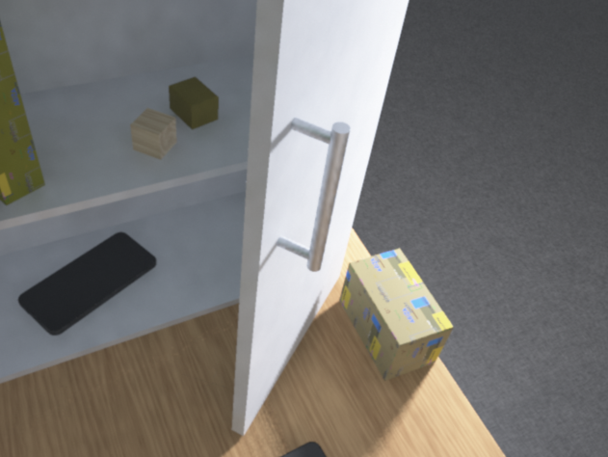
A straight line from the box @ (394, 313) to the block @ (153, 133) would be 31.7cm long.
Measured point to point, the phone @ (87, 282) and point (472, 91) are 215.5cm apart.
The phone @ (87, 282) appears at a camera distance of 71.1cm.
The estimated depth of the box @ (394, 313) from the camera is 65.9cm.
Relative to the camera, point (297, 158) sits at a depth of 39.8cm.
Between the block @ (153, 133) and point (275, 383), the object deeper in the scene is point (275, 383).
